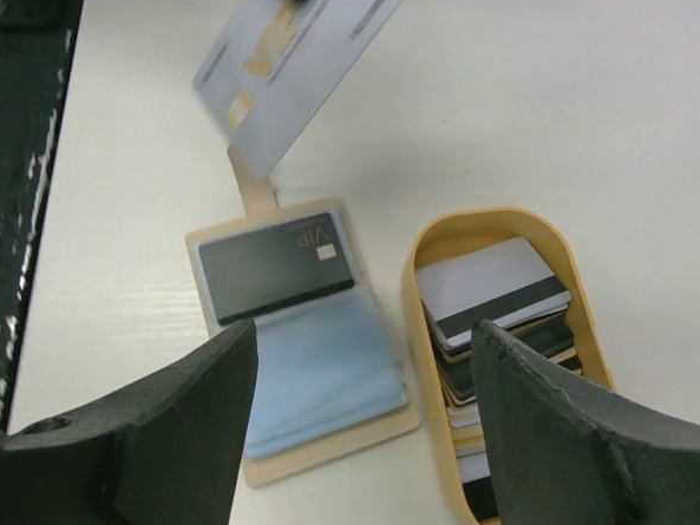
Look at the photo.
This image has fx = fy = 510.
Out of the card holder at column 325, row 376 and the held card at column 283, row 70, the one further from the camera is the card holder.
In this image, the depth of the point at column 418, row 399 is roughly 12.0 inches.
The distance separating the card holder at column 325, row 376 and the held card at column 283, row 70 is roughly 7.1 inches.
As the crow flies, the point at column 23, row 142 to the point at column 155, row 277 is 5.2 inches.
